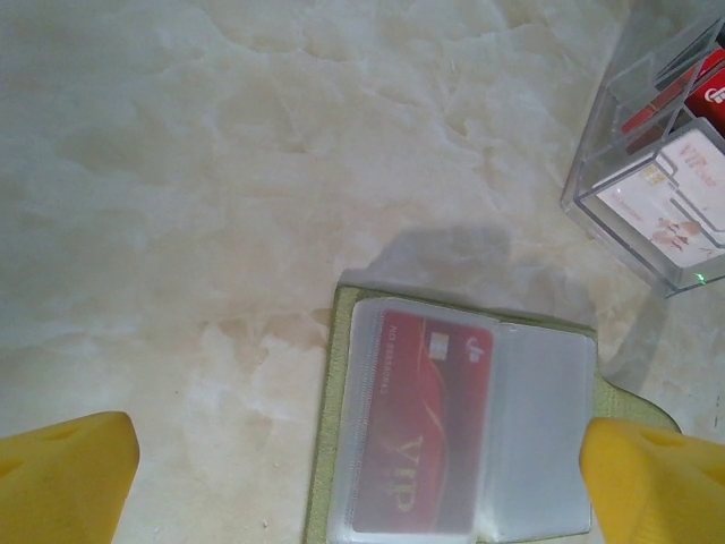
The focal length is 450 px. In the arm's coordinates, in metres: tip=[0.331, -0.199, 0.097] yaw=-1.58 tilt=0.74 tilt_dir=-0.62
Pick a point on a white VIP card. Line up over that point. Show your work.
White VIP card: at (671, 198)
Spot straight below the gripper: (255, 392)
Offset right in the picture ≈ 0.214 m
Offset up in the picture ≈ 0.096 m
Picture right, in the arm's axes = (cos(yaw), sin(yaw)) = (cos(-1.58), sin(-1.58)) = (-0.009, -1.000)
Picture up, in the arm's axes = (-sin(yaw), cos(yaw)) = (1.000, -0.009)
Move = offset right * picture right + offset up * picture up = 0.214 * (-0.009, -1.000) + 0.096 * (1.000, -0.009) = (0.094, -0.215) m
Target = tip + move = (0.331, -0.199) + (0.094, -0.215) = (0.425, -0.414) m
Length of the move = sqrt(0.094^2 + (-0.215)^2) = 0.235 m
Lined up before moving (within 0.02 m)? 0.235 >= 0.02, so no
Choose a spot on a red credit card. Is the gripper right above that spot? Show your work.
Red credit card: at (421, 452)
Spot straight below the gripper: (255, 392)
Offset right in the picture ≈ 0.067 m
Offset up in the picture ≈ -0.027 m
Picture right, in the arm's axes = (cos(yaw), sin(yaw)) = (cos(-1.58), sin(-1.58)) = (-0.009, -1.000)
Picture up, in the arm's axes = (-sin(yaw), cos(yaw)) = (1.000, -0.009)
Move = offset right * picture right + offset up * picture up = 0.067 * (-0.009, -1.000) + (-0.027) * (1.000, -0.009) = (-0.028, -0.067) m
Target = tip + move = (0.331, -0.199) + (-0.028, -0.067) = (0.303, -0.266) m
Length of the move = sqrt((-0.028)^2 + (-0.067)^2) = 0.073 m
Lined up (within 0.02 m)? 0.073 >= 0.02, so no
